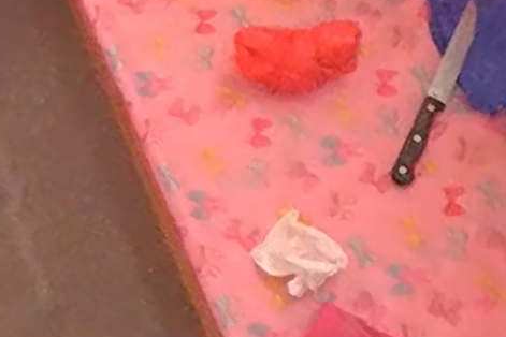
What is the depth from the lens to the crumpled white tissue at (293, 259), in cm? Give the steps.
Edges: (270, 229), (331, 279)
Actual span parallel to the image plane ≈ 8.0 cm
Span in pixels = √((331 - 270)² + (279 - 229)²) = 79 px
Focal length ≈ 820 px
Depth = focal length · actual span / span in pixels = 820 · 8.0 / 79 = 83.0 cm
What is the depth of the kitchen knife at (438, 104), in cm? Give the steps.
Edges: (476, 5), (396, 186)
Actual span parallel to the image plane ≈ 22.0 cm
Span in pixels = √((476 - 396)² + (186 - 5)²) = 198 px
Depth = focal length · actual span / span in pixels = 820 · 22.0 / 198 = 91.1 cm
